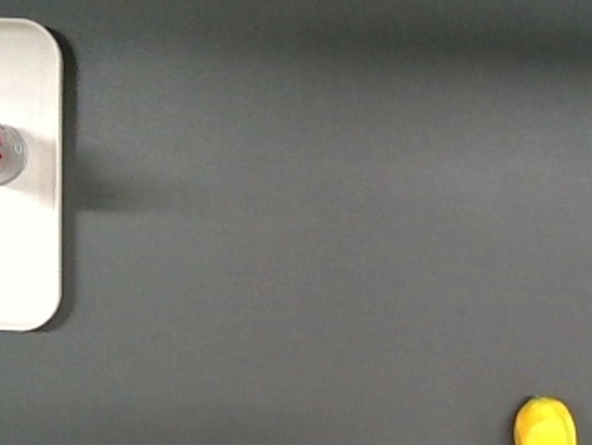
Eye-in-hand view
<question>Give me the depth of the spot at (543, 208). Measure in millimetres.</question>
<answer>about 580 millimetres</answer>
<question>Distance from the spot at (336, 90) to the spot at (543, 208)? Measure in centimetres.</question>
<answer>about 20.4 centimetres</answer>
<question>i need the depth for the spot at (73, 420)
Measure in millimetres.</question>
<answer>about 644 millimetres</answer>
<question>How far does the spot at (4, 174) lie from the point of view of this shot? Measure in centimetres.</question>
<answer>about 63.6 centimetres</answer>
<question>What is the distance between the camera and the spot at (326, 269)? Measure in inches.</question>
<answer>about 24.0 inches</answer>
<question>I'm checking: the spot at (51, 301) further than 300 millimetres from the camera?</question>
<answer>yep</answer>
